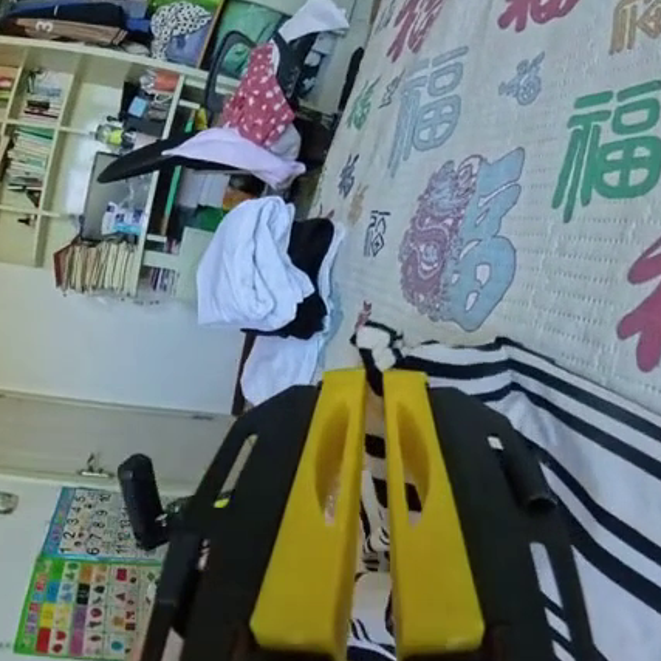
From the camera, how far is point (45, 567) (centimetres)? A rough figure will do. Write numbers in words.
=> One hundred forty-five centimetres.
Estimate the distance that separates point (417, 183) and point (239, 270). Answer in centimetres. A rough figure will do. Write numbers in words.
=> Twenty-nine centimetres.
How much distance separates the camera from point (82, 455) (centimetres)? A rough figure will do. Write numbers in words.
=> Two hundred forty-seven centimetres.
